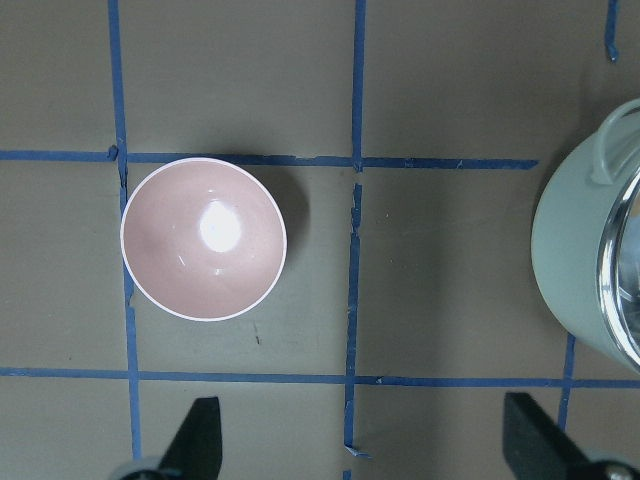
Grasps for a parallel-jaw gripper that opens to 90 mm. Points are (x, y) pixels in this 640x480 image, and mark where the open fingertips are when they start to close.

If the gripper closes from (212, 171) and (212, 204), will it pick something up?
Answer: No

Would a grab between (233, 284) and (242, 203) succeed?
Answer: No

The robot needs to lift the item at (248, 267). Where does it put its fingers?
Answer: [[159, 161], [211, 233]]

